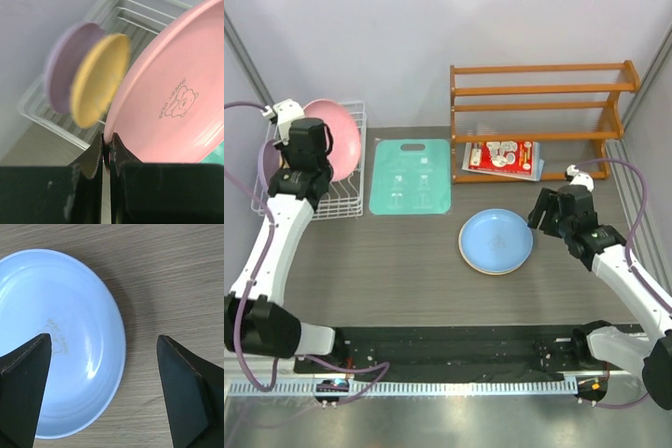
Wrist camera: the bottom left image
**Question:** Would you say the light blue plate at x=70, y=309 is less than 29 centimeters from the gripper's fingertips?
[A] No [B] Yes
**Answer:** [B] Yes

